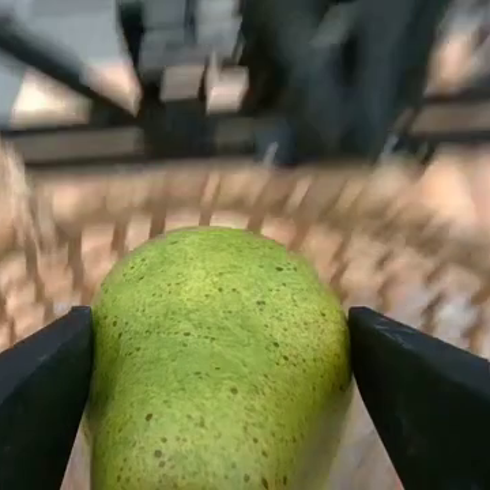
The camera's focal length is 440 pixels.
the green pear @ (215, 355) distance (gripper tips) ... 1.0 inches
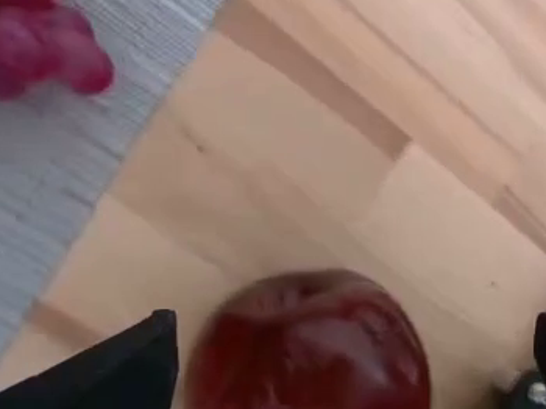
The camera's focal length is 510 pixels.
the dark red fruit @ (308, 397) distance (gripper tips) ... 2.2 inches
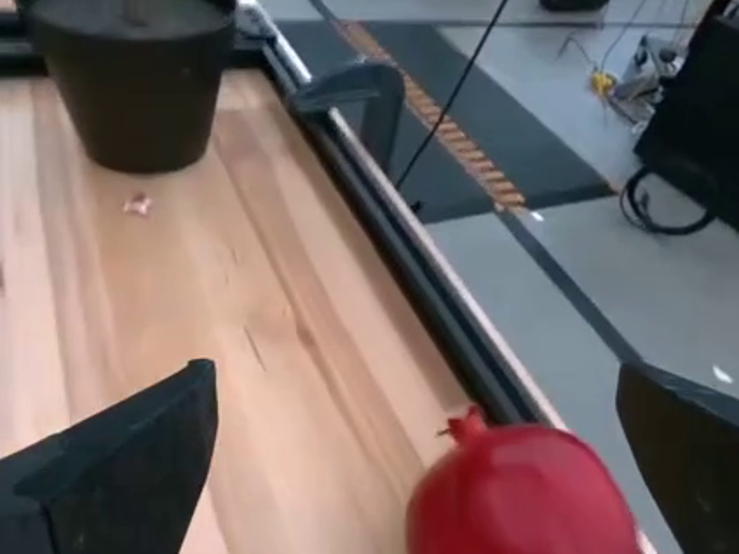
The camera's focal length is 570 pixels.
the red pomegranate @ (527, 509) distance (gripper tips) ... 3.9 inches
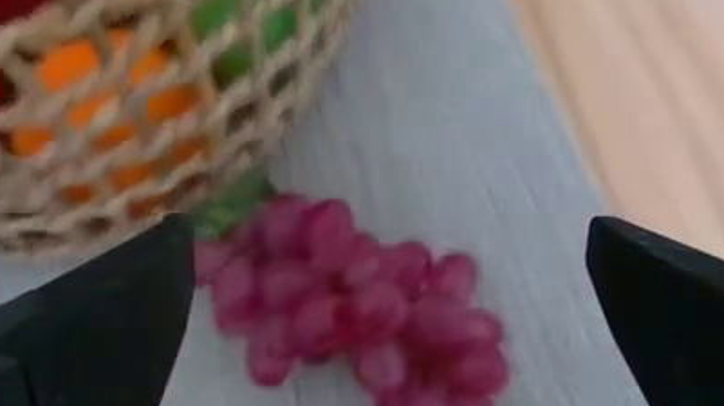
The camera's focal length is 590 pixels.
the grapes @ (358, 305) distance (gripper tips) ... 3.2 inches
